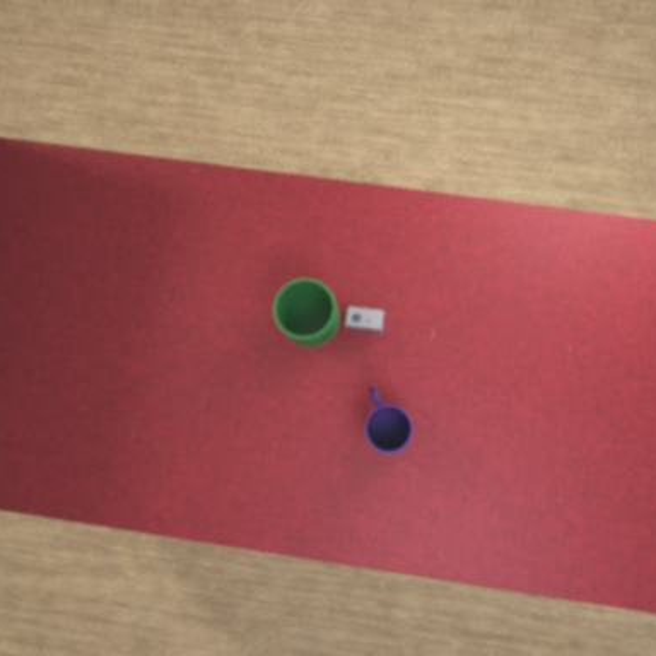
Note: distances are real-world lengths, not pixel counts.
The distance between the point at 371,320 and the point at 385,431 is 7 inches.
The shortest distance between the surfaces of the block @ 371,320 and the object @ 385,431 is 4 inches.
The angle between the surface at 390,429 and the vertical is 90°.
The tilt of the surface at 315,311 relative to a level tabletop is 0°.
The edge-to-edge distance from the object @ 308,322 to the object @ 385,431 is 4 inches.
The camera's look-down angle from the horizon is 77°.
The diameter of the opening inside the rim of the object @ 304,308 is 3 inches.
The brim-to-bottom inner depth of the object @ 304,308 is 3 inches.
